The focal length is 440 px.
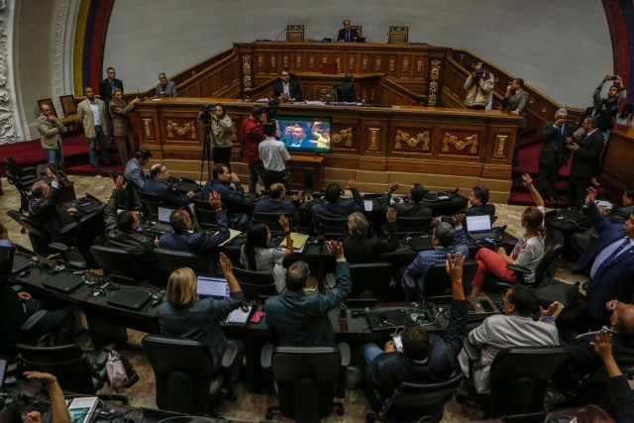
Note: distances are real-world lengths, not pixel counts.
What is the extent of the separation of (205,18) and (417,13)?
5.30m

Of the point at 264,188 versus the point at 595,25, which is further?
the point at 595,25

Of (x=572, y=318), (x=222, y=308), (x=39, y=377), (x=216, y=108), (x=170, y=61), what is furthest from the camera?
(x=170, y=61)

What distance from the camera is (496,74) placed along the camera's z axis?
994cm

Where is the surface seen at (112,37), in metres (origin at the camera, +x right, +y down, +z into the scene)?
(-4.79, -4.08, 10.26)

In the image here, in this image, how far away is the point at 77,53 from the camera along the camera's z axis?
9867mm

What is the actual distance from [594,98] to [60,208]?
25.6 feet

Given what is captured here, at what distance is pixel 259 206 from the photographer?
15.0 feet

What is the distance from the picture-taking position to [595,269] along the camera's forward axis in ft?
12.2

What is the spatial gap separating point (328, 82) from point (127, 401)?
26.4ft

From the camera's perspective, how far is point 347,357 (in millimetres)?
2750

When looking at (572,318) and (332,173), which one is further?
(332,173)

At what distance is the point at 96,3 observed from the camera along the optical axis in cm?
969

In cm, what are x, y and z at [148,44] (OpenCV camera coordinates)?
(-412, -409, 1070)

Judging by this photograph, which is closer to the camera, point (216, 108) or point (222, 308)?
point (222, 308)

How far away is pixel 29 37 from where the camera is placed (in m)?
8.80

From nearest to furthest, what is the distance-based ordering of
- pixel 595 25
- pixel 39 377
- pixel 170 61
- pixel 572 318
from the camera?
1. pixel 39 377
2. pixel 572 318
3. pixel 595 25
4. pixel 170 61

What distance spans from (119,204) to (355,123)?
380 centimetres

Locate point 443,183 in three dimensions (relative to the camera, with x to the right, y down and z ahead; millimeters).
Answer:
(2030, -446, 7047)

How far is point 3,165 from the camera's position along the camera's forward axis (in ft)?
26.4

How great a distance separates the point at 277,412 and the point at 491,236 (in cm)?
270

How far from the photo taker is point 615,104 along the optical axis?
21.9 feet

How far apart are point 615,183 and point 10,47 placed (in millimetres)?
10965
